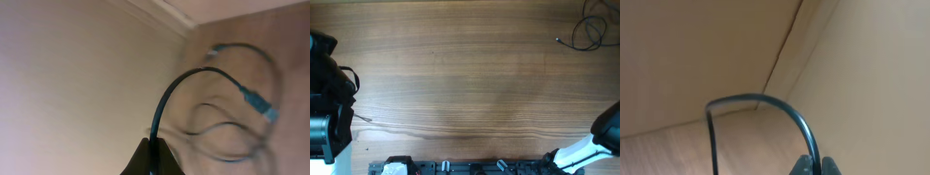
(1) distance camera the spot at pixel (x=718, y=48)
Solution: 62.8 centimetres.
(2) distance camera the spot at pixel (x=860, y=79)
Solution: 67.4 centimetres.
(3) distance camera the spot at pixel (x=837, y=100)
Solution: 74.8 centimetres.
(4) distance camera the spot at pixel (x=856, y=48)
Solution: 67.0 centimetres.
(5) distance camera the spot at pixel (x=661, y=174)
Solution: 62.7 centimetres.
(6) distance camera the spot at pixel (x=719, y=145)
Solution: 72.4 centimetres.
(7) Now find how far the spot at pixel (x=837, y=100) is from the spot at pixel (x=718, y=48).
Solution: 34.9 centimetres.
